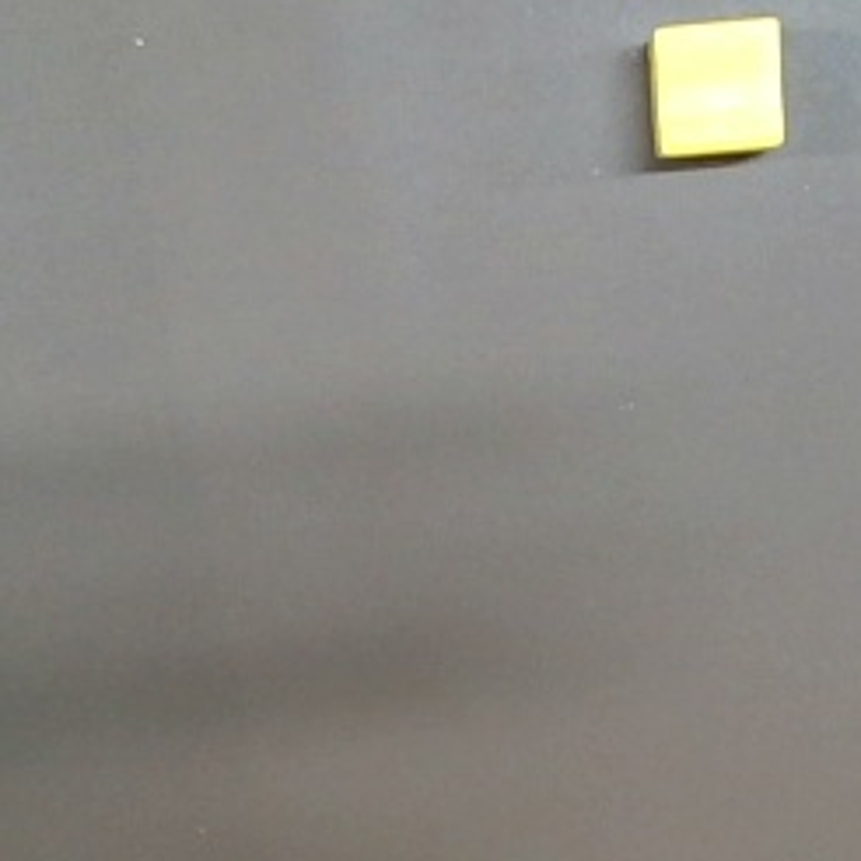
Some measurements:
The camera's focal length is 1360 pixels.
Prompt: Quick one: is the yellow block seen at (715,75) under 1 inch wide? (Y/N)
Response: N.

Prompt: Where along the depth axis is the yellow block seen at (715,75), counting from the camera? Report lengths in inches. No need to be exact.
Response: 22 inches.

